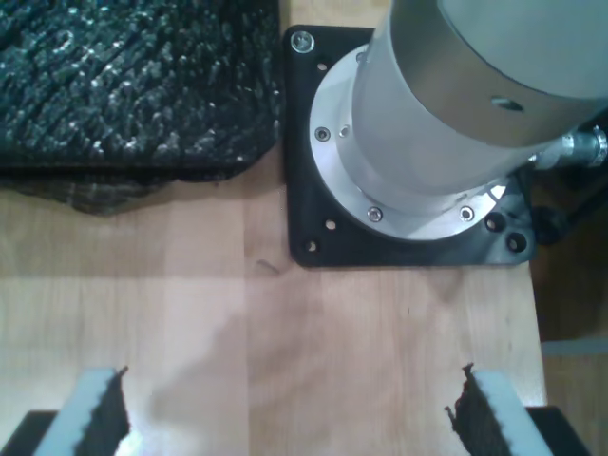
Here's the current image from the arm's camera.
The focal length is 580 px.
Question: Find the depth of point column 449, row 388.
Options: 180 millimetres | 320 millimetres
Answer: 320 millimetres

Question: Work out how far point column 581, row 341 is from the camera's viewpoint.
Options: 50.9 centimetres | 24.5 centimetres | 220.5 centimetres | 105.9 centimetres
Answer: 50.9 centimetres

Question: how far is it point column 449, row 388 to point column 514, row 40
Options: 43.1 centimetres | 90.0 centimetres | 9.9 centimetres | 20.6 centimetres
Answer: 20.6 centimetres

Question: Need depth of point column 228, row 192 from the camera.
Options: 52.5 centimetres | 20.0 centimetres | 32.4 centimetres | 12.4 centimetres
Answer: 32.4 centimetres

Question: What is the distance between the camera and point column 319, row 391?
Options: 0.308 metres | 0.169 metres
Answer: 0.308 metres

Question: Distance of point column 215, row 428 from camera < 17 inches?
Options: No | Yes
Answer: Yes

